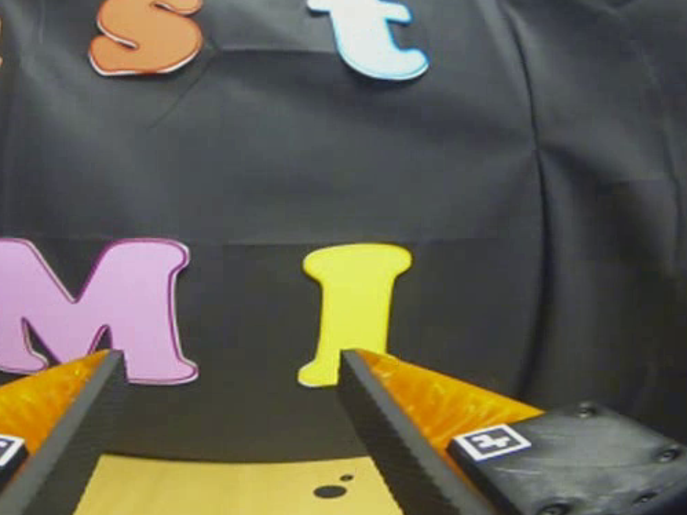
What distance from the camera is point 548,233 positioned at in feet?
2.226

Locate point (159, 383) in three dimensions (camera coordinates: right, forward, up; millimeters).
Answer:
(-264, 562, -225)

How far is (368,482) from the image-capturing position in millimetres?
705

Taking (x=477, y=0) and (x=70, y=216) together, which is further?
(x=477, y=0)

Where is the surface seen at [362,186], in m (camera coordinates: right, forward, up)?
(0.030, 0.591, 0.113)

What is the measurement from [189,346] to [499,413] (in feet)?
1.767

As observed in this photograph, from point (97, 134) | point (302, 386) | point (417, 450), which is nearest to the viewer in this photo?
point (417, 450)

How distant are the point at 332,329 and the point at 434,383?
48.9 cm

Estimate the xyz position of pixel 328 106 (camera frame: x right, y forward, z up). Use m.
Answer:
(-0.013, 0.567, 0.243)

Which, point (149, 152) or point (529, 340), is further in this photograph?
point (529, 340)

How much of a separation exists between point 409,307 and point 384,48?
457 millimetres

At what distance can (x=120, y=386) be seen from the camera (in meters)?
0.128

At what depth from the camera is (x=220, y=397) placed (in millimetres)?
590

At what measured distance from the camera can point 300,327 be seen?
600mm

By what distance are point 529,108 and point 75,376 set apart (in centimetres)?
78.5

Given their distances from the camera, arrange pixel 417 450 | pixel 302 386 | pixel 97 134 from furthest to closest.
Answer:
1. pixel 302 386
2. pixel 97 134
3. pixel 417 450

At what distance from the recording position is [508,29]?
2.138 feet

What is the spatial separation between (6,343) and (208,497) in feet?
1.602

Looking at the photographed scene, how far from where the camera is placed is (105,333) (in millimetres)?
527

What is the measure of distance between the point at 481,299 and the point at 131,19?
2.522 ft

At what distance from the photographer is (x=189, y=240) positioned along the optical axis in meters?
0.541

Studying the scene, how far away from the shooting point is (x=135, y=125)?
1.663 ft

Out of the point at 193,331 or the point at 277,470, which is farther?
the point at 277,470
